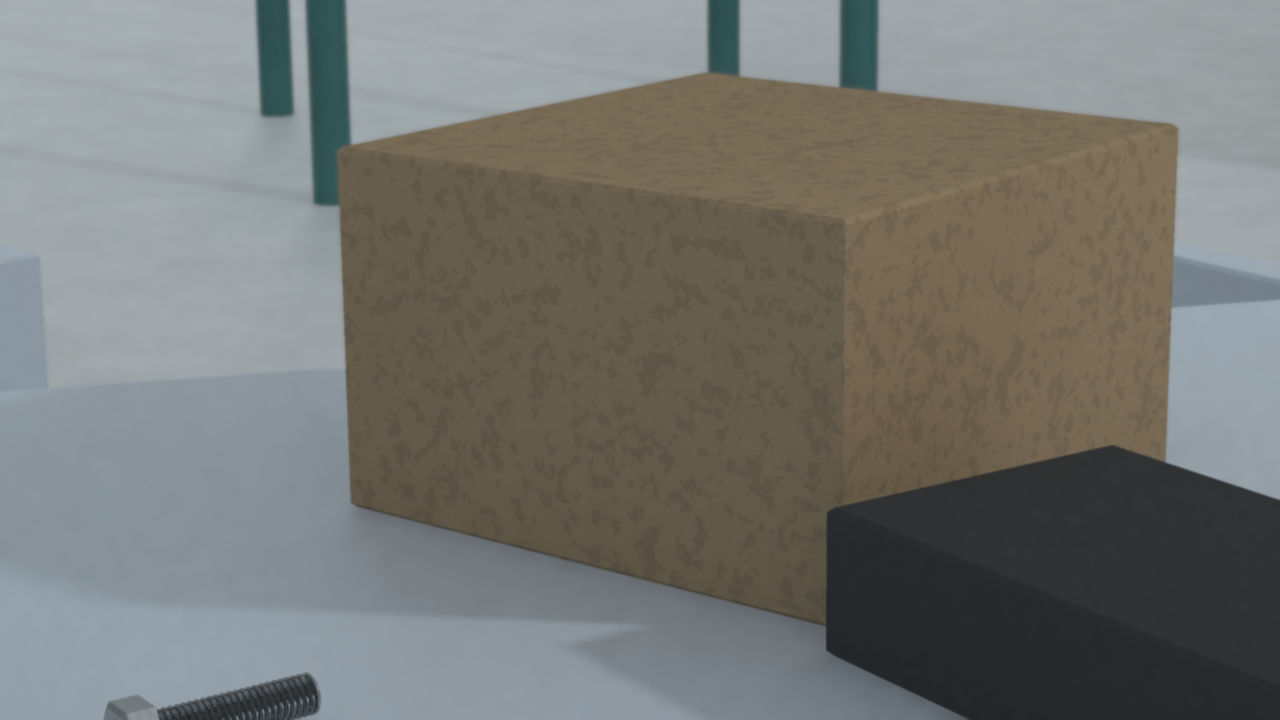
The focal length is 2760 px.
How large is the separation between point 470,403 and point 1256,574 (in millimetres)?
139

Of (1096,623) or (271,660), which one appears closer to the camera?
(1096,623)

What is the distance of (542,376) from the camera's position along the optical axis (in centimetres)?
43.6

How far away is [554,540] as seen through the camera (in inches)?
17.38

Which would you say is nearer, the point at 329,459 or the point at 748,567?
the point at 748,567

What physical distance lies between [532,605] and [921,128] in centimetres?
10.9

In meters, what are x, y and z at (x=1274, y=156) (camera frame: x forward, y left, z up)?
(2.041, -0.470, 0.151)

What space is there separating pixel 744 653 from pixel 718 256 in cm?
5.9

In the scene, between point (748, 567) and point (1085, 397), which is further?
point (1085, 397)

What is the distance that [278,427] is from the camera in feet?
1.701

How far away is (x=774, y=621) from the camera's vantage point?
413 mm

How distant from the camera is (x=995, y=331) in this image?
43.0cm

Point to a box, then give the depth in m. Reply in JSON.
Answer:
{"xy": [743, 317], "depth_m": 0.408}

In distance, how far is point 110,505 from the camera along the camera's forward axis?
472 mm

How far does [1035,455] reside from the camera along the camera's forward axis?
0.446 meters

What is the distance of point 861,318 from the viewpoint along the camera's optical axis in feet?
1.311

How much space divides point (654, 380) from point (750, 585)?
0.113 ft

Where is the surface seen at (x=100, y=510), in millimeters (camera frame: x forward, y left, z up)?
(470, 92, -26)
